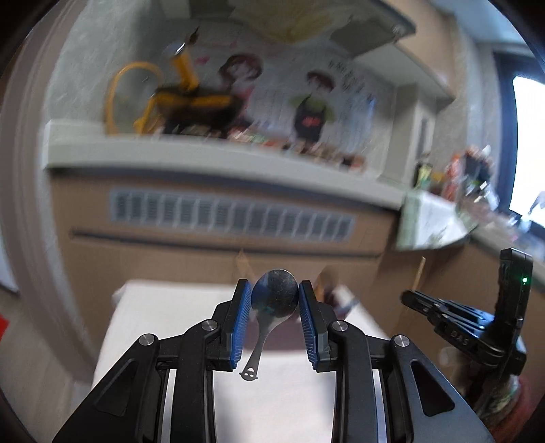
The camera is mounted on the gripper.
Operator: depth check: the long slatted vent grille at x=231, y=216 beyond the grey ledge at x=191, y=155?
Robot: Yes.
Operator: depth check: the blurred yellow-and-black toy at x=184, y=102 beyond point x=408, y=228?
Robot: No.
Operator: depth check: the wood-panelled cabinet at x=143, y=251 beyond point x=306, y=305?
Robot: Yes.
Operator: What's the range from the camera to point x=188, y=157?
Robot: Around 34.3 centimeters.
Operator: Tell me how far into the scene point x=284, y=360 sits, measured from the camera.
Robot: Around 33.1 centimeters.
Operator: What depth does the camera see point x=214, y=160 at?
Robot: Around 35.8 centimeters.
